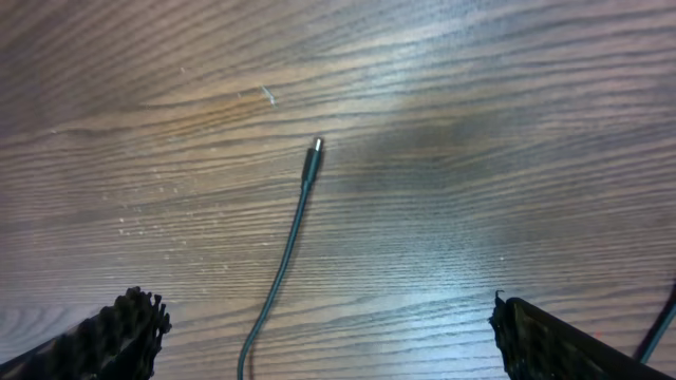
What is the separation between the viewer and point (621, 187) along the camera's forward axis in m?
0.181

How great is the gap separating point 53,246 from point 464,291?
355 millimetres

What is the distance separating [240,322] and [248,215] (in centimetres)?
9.5

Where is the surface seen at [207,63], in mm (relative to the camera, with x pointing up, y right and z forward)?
(81, -83, 222)

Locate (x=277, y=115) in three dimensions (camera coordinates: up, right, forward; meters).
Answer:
(0.047, -0.037, 0.220)

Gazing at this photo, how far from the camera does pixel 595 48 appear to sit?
168 millimetres

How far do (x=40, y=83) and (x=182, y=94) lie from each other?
0.421 feet

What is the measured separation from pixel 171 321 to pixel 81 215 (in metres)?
0.119

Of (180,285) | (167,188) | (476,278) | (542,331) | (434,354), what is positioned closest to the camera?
(542,331)

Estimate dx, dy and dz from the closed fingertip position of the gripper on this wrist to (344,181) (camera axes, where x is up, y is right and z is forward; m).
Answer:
(0.039, 0.007, 0.125)

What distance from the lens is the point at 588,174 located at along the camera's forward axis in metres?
0.184

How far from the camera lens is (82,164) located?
0.274 metres

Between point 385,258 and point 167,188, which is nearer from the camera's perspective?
point 385,258

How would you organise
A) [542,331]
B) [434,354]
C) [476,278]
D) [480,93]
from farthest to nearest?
[434,354] > [476,278] > [480,93] > [542,331]

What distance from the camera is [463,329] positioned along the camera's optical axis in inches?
8.95

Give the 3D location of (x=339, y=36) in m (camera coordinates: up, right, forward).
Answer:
(0.088, 0.003, 0.197)

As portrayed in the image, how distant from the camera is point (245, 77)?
0.717 ft

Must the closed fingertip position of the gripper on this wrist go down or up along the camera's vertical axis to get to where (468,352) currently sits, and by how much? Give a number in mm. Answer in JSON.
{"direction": "down", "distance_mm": 77}

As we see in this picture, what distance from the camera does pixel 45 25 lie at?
24.7 centimetres

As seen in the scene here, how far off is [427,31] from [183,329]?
0.299 meters

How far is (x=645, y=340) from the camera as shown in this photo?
19.9 centimetres

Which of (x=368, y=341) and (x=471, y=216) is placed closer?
(x=471, y=216)

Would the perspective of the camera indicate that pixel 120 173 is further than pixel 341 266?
Yes

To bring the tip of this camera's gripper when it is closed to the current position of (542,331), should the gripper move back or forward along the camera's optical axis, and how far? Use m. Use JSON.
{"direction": "back", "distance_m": 0.018}

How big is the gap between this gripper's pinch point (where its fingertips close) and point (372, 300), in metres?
0.153

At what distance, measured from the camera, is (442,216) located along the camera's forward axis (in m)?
0.210

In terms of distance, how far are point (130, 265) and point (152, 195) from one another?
7.5 cm
